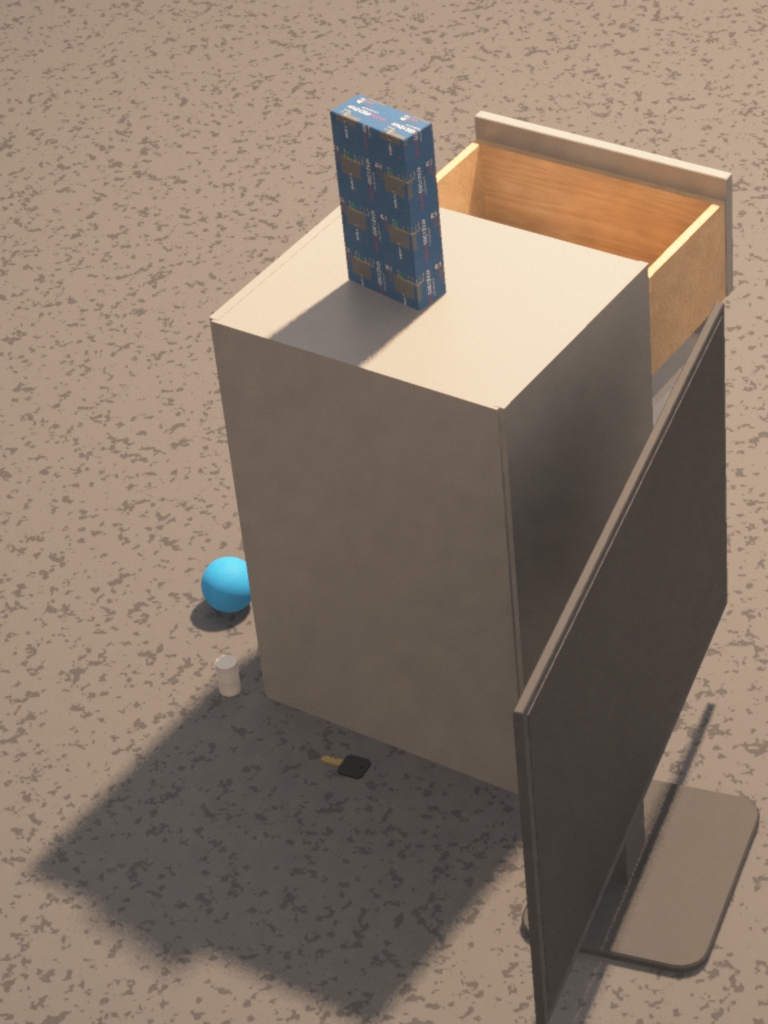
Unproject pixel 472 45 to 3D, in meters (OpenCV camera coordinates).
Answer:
(0.120, -0.632, 3.715)

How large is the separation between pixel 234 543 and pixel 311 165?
77.1 centimetres

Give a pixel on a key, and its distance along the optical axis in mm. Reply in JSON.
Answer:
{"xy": [349, 765], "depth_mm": 2606}

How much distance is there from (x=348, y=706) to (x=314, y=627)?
93 millimetres

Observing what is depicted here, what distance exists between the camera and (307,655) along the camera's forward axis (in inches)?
103.26

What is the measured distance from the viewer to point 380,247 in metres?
2.402

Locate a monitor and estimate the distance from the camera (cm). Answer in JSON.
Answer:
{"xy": [629, 714], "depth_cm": 230.7}

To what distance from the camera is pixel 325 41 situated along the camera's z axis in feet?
12.335

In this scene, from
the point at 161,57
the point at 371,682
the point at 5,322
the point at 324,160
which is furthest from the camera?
the point at 161,57

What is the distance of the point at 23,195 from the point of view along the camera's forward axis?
3502mm

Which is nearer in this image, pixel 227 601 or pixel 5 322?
pixel 227 601

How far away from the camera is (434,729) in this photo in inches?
101.42

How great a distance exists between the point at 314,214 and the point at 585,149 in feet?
2.676

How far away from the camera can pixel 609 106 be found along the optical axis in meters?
3.554

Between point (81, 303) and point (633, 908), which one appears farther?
point (81, 303)

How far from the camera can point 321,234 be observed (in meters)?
2.524

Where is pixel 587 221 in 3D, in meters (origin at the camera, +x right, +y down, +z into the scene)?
(0.199, -0.284, 2.679)

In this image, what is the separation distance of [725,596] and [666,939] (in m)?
0.367

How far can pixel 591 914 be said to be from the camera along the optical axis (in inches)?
90.31
